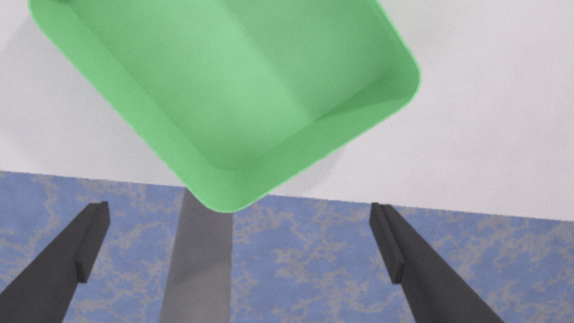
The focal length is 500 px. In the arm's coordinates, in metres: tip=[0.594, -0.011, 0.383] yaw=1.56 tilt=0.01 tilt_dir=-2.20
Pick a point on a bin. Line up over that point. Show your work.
Bin: pixel (227, 22)
Where the gripper would land: (242, 18)
Error right in the image ~ -0.013 m
Error up in the image ~ -0.003 m
Image right, in the arm's axes = (cos(yaw), sin(yaw)) = (cos(1.56), sin(1.56)) = (0.011, 1.000)
Image up, in the arm's axes = (-sin(yaw), cos(yaw)) = (-1.000, 0.011)
Move = error right * image right + error up * image up = -0.013 * (0.011, 1.000) + (-0.003) * (-1.000, 0.011) = (0.003, -0.013) m
New position = tip + move = (0.594, -0.011) + (0.003, -0.013) = (0.597, -0.024) m
Length of the move = sqrt(0.003**2 + (-0.013)**2) = 0.013 m
Lined up before the move (within 0.02 m)? 0.013 < 0.02, so yes
